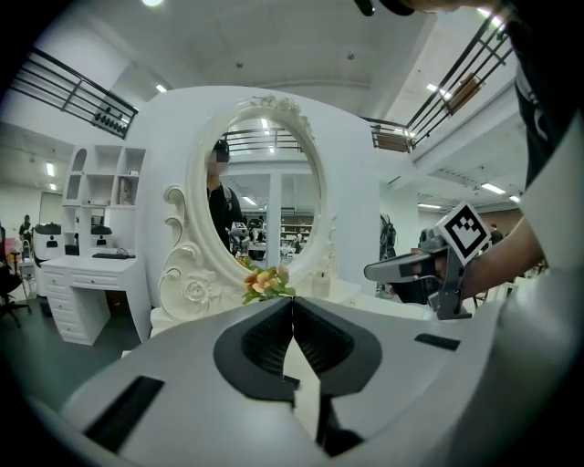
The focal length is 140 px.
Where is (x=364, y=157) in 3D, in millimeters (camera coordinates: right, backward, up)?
(536, -855, 534)

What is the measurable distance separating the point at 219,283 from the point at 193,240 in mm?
123

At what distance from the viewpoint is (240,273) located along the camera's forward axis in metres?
0.33

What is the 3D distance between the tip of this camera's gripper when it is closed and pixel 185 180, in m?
0.32

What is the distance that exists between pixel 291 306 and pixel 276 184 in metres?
3.07

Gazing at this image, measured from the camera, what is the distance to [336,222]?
626 millimetres

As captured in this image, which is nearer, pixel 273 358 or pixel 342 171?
pixel 273 358

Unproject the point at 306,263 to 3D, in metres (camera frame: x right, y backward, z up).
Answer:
(0.059, -0.501, -0.118)

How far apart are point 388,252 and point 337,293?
2.29m

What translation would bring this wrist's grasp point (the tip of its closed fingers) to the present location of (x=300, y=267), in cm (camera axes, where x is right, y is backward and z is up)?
(2.9, -37.2, -7.7)

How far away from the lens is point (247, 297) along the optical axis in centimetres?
28.5

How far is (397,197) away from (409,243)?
1.42m

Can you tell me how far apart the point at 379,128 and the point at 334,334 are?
3892 mm

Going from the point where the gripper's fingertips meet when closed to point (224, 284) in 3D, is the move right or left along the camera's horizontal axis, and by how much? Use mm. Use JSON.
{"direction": "left", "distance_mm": 174}

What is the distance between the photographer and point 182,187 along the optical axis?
24.4 centimetres

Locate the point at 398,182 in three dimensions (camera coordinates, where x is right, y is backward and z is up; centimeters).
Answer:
(299.6, -313.6, 134.5)

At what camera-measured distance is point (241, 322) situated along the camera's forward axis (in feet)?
0.22

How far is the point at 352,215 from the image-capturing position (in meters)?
0.76

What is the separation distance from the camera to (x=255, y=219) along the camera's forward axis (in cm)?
325.1

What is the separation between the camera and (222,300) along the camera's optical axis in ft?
1.02

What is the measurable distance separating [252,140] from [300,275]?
351.7cm

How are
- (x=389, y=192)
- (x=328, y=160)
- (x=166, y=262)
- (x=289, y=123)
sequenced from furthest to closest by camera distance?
(x=389, y=192)
(x=328, y=160)
(x=289, y=123)
(x=166, y=262)

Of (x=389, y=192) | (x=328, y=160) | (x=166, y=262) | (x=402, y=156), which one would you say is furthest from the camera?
(x=389, y=192)

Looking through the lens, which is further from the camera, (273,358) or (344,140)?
(344,140)

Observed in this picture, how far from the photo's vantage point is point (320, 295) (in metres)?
0.47

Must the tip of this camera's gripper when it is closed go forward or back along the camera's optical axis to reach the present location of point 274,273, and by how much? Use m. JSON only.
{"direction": "forward", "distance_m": 0.206}

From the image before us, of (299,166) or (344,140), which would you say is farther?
(299,166)
